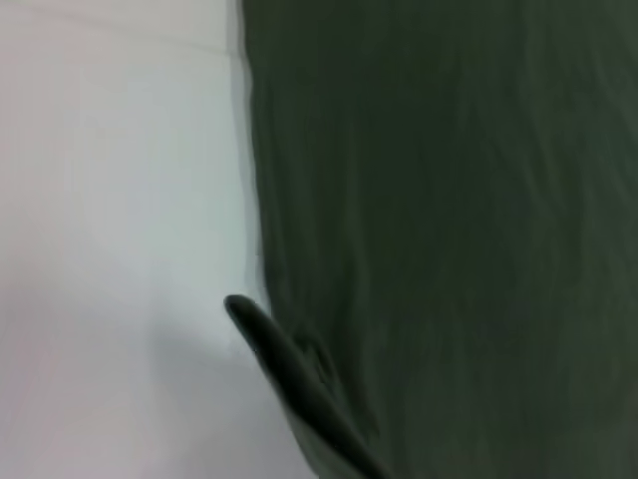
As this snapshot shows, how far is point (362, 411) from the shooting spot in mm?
320

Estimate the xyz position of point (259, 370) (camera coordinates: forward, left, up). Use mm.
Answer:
(309, 27, -65)

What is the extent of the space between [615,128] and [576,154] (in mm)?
58

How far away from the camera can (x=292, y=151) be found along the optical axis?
35.8cm

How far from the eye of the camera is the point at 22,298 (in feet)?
0.905

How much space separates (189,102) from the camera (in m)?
0.341

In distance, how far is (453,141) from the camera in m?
0.412

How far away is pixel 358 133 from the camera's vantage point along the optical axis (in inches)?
15.00

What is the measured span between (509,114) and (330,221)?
0.591ft

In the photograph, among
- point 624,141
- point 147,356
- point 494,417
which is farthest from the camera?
point 624,141

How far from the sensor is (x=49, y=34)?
32.1 centimetres

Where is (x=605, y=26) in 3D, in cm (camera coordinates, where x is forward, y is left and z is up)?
(52.7, -25.2, 18.6)

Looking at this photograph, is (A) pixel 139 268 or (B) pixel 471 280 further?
(B) pixel 471 280

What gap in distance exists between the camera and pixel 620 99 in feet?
1.647

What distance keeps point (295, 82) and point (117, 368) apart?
0.199 m

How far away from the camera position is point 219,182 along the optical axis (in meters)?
0.333

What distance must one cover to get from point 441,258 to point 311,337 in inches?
4.07

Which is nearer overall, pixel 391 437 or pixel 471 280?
pixel 391 437

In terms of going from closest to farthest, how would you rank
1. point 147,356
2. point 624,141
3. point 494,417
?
1. point 147,356
2. point 494,417
3. point 624,141

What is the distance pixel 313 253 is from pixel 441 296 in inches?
3.35

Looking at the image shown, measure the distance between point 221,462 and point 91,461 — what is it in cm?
5.8

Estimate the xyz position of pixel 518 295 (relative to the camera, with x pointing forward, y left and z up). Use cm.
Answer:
(39.0, -13.2, -3.4)

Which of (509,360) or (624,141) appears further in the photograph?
(624,141)
